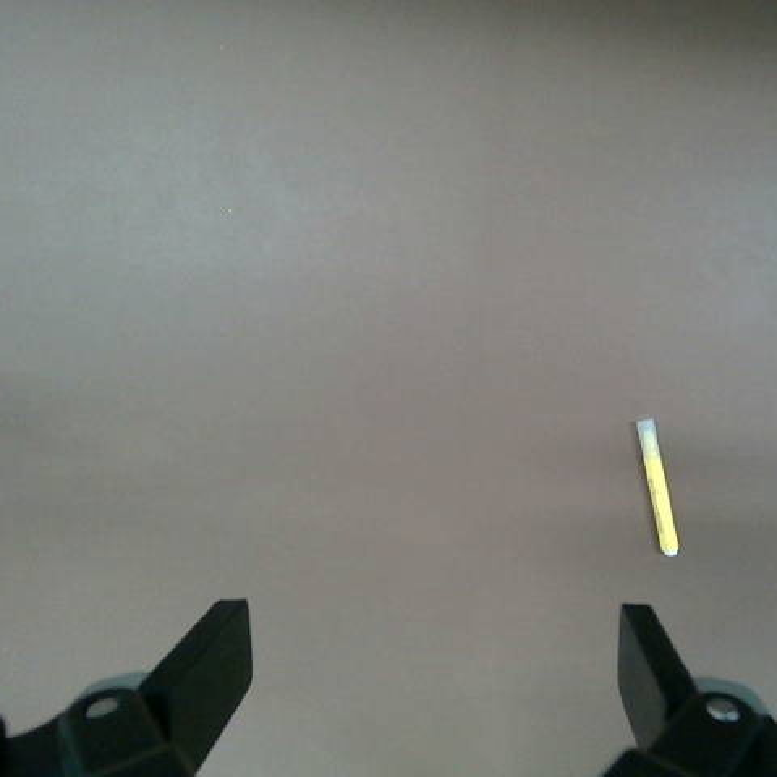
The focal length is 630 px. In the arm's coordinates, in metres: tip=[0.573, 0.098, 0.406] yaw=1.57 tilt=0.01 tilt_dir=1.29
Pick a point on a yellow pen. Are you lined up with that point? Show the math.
Yellow pen: pixel (646, 428)
Spot straight below the gripper: (461, 403)
Offset right in the picture: about 0.168 m
Offset up in the picture: about -0.024 m
Picture right, in the arm's axes = (cos(yaw), sin(yaw)) = (cos(1.57), sin(1.57)) = (0.001, 1.000)
Picture up, in the arm's axes = (-sin(yaw), cos(yaw)) = (-1.000, 0.001)
Move = offset right * picture right + offset up * picture up = 0.168 * (0.001, 1.000) + (-0.024) * (-1.000, 0.001) = (0.024, 0.168) m
Target = tip + move = (0.573, 0.098) + (0.024, 0.168) = (0.597, 0.266) m
Length of the move = sqrt(0.024^2 + 0.168^2) = 0.170 m
Lined up (within 0.02 m)? 0.170 >= 0.02, so no
